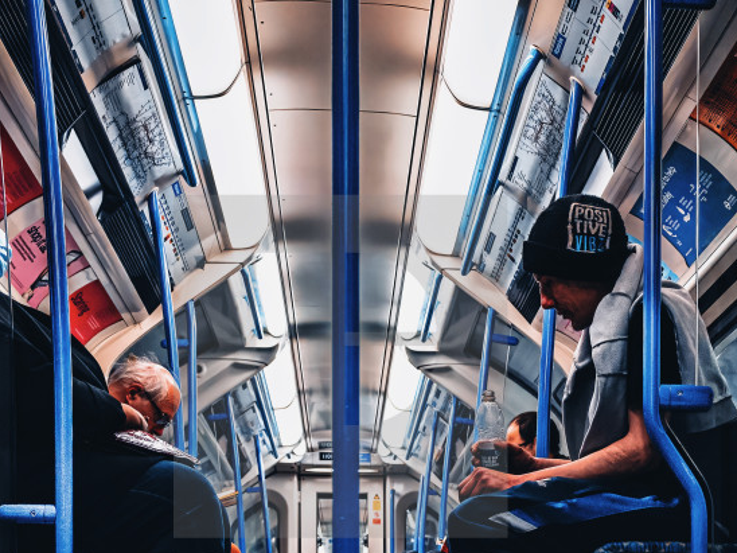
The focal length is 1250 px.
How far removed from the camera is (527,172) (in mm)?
5445

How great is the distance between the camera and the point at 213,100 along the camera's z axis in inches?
200

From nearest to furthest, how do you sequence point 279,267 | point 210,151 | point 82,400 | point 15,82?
point 82,400 → point 15,82 → point 210,151 → point 279,267

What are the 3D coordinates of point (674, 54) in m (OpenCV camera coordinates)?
(1.02, -0.74, 4.22)

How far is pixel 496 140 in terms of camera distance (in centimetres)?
518

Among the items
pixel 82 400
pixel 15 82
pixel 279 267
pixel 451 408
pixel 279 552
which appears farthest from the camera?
pixel 279 552

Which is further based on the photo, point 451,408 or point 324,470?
point 324,470

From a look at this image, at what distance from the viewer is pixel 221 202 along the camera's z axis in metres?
6.16

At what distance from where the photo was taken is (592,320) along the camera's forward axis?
3.07 m

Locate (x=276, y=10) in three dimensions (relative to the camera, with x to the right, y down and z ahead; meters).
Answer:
(-0.31, -0.90, 4.29)

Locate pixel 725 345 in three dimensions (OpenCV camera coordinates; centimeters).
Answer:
(115, 22, 405)

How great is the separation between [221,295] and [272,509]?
523 centimetres

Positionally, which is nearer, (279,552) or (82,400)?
(82,400)

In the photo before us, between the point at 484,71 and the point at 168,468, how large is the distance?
2.43 metres

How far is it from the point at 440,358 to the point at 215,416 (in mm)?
1695

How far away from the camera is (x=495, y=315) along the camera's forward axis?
6.75 meters

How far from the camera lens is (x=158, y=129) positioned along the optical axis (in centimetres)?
517

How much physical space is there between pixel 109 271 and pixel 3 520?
297 centimetres

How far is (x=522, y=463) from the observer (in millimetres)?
3338

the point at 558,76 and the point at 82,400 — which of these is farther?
the point at 558,76

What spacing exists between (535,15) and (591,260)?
1.56m

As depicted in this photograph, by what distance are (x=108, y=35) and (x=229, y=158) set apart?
52.6 inches

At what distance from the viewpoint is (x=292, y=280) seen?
7559mm
